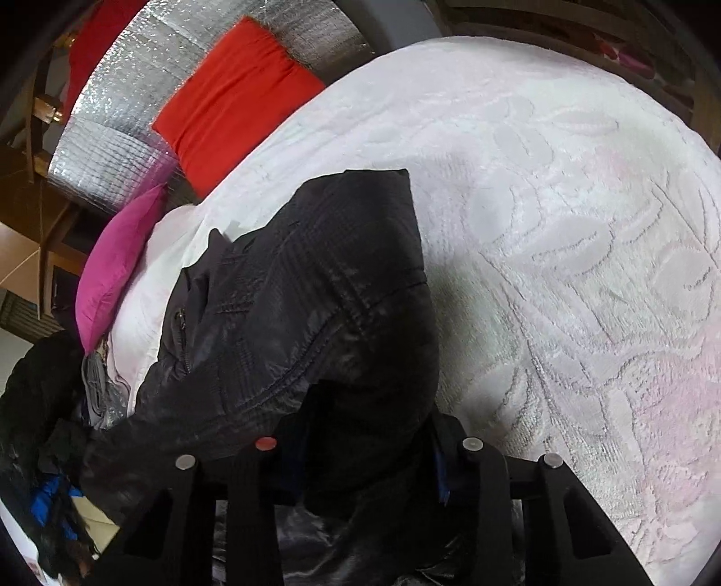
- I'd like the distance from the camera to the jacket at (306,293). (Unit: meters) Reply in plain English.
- Estimated at 0.108 meters.
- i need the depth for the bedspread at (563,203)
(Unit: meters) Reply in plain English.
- The depth is 0.099 meters.
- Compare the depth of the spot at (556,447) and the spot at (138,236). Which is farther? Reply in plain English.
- The spot at (138,236), I'd say.
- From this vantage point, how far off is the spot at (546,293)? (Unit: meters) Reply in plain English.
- Around 0.100 meters.
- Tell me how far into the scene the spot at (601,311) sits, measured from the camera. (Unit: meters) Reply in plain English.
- Depth: 0.083 meters.
